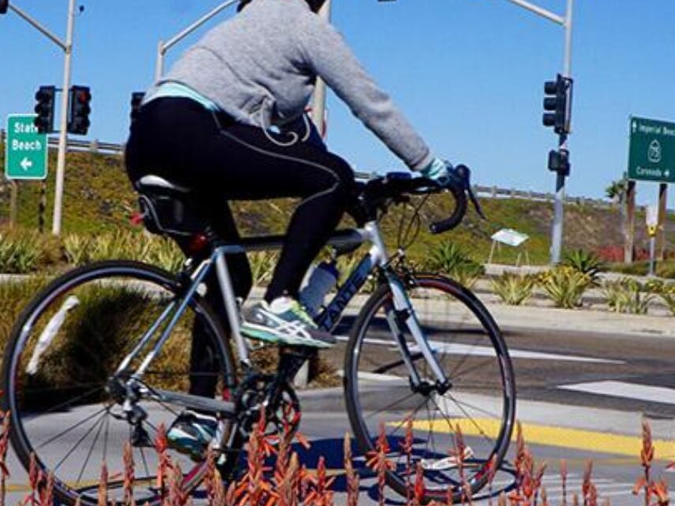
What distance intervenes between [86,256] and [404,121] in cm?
1633

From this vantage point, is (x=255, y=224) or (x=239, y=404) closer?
(x=239, y=404)

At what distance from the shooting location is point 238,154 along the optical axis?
4.81 metres

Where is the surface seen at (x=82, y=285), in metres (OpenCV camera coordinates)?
(-0.85, 0.11, 4.93)

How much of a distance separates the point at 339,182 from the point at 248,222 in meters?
64.2

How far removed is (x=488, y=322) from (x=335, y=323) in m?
0.68

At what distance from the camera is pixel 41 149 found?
32865 mm

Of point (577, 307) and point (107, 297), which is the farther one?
point (577, 307)

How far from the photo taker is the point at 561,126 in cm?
3767

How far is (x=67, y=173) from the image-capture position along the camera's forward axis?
245 ft

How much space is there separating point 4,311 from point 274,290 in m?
3.66

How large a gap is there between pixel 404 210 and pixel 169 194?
112 centimetres

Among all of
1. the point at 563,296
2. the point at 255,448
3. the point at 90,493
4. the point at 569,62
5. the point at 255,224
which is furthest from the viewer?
the point at 255,224

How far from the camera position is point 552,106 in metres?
37.8

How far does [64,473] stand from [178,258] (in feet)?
42.9

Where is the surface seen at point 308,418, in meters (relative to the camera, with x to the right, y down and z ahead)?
(-0.15, 0.82, 7.40)

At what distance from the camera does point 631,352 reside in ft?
47.6

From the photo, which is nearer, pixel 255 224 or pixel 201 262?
pixel 201 262

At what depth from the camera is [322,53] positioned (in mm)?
4972

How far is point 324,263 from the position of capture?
17.3 ft

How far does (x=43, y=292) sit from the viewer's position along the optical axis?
482cm

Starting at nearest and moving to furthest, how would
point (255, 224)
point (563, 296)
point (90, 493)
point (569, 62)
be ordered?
point (90, 493) → point (563, 296) → point (569, 62) → point (255, 224)

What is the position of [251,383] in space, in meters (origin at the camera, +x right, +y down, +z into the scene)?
(-0.29, 0.43, 4.91)
